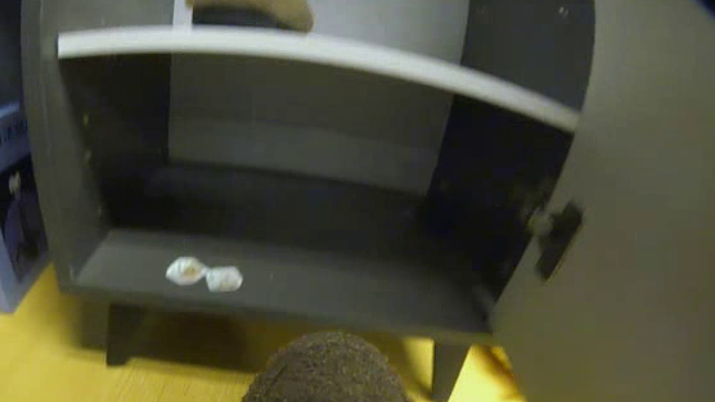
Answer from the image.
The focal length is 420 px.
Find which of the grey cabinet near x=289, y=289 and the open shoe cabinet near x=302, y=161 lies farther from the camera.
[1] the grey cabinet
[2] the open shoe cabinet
2
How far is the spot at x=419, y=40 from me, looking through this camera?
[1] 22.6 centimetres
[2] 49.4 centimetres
2
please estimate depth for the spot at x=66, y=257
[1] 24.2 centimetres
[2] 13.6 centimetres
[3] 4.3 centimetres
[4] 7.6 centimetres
1
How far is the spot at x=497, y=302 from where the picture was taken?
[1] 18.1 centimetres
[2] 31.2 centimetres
2
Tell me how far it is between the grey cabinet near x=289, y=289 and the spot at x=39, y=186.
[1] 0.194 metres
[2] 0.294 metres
1
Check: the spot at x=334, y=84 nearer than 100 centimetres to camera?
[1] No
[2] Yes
2
